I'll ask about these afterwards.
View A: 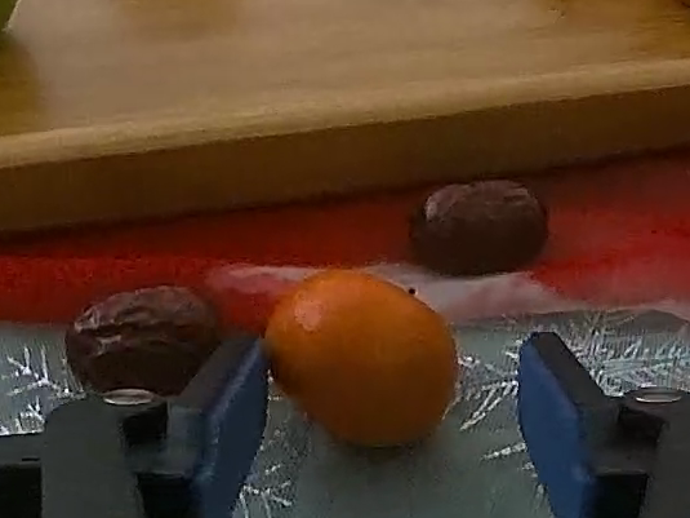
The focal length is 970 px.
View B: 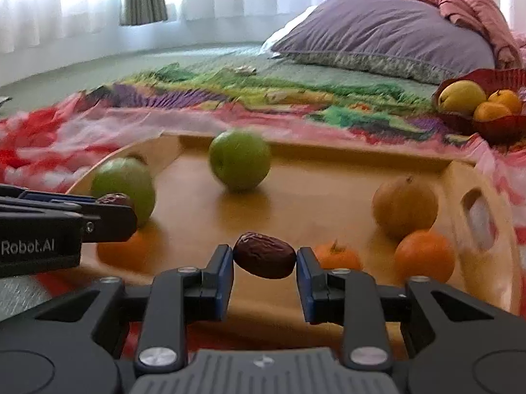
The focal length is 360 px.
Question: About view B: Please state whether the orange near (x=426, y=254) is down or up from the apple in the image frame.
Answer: down

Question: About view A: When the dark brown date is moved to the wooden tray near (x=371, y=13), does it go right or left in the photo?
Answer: left

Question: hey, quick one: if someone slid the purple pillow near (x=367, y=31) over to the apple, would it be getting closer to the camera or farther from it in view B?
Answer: closer

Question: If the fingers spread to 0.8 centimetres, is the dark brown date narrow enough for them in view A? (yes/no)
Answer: no

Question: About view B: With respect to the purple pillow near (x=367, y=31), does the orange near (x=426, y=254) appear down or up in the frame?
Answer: down

